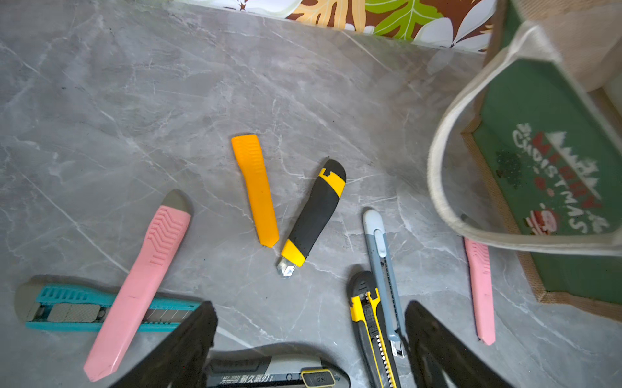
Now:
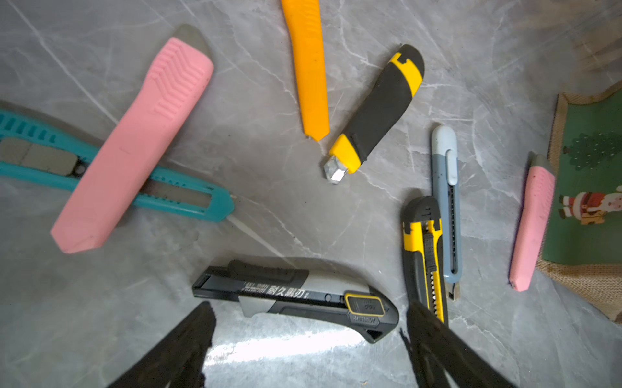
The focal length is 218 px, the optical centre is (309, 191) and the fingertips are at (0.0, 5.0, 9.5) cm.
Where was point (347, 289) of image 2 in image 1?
[303, 367]
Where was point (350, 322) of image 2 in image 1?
out of view
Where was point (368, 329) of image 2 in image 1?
out of view
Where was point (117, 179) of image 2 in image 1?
[127, 318]
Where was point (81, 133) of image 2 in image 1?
[103, 286]
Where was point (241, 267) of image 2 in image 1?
[217, 365]
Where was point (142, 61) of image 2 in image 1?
[142, 222]
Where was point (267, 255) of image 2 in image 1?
[239, 349]
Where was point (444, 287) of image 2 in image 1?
[391, 347]
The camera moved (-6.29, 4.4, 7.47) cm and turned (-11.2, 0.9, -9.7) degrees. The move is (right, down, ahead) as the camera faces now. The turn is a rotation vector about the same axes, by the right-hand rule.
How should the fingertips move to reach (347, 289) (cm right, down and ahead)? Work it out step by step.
In image 1: (303, 367)
Lens distortion: small
With the camera's turn undone = (303, 367) rotated by (11.2, -0.9, 9.7) degrees = (278, 303)
Parallax in x = 278 - 347 = -69 px
Pixels from centre = 278 - 309 = -31 px
Depth = (focal length * move right - pixels from centre * move ahead) / parallax = (218 * (-6.29) - (-31) * 7.47) / (-69) = (-1371.22 - (-231.57)) / (-69) = -1139.65 / (-69) = 16.5 cm
Right of the camera ~ 2.9 cm
Down from the camera ~ 6.9 cm
Offset = (right, down, depth) - fingertips = (2.9, 6.9, 16.5) - (0.0, 5.0, 9.5) = (2.9, 1.9, 7.0) cm
Between the fingers? no
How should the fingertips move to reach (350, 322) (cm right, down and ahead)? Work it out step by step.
In image 1: out of view, so can't triangulate
Depth by eye ~ 16.8 cm
Right of the camera ~ 3.1 cm
Down from the camera ~ 9.5 cm
Offset = (right, down, depth) - fingertips = (3.1, 9.5, 16.8) - (0.0, 5.0, 9.5) = (3.1, 4.5, 7.3) cm
Between the fingers? no
